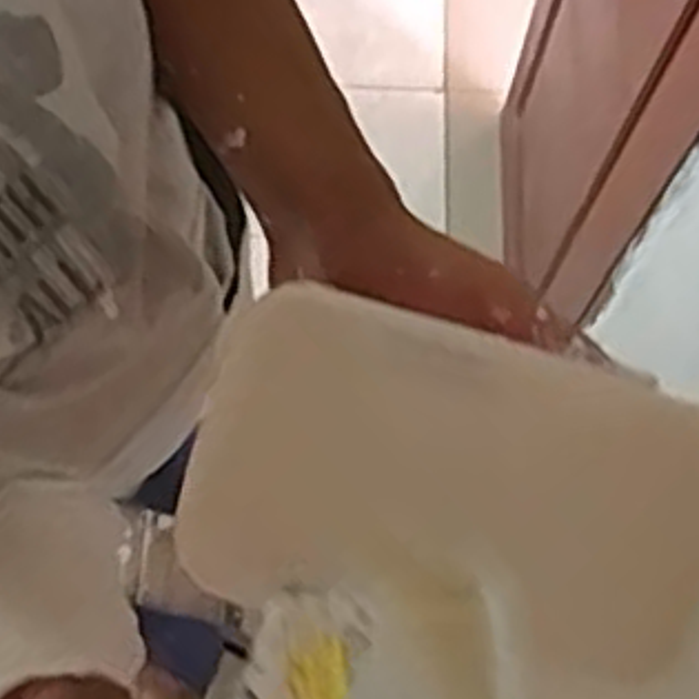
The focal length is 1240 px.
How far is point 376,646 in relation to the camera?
34.8cm

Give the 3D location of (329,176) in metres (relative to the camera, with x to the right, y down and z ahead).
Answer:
(-0.008, -0.067, 0.477)

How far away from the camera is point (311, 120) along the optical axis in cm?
48.0

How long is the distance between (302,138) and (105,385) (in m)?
0.130

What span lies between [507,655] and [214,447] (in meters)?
0.172

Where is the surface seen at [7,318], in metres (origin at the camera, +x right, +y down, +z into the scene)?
(-0.113, -0.011, 0.415)

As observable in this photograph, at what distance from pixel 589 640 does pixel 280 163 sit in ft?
0.698

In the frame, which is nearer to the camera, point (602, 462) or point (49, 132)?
point (49, 132)

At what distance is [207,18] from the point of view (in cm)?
47.6

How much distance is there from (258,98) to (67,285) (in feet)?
0.363

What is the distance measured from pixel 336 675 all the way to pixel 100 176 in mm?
182

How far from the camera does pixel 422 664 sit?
1.127 ft

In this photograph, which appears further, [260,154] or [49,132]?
[260,154]

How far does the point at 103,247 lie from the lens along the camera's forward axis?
16.82 inches

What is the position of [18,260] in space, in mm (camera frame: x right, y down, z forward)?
(-110, -30, 416)

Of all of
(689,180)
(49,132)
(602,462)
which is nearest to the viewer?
(49,132)

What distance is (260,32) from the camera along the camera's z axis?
18.90 inches

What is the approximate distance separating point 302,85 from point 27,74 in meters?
0.146

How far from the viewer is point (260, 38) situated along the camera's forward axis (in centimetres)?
48.0

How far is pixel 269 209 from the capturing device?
49.0cm

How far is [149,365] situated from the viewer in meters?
0.524

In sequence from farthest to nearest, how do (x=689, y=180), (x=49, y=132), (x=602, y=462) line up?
(x=689, y=180) > (x=602, y=462) > (x=49, y=132)

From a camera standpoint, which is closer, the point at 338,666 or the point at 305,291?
the point at 338,666
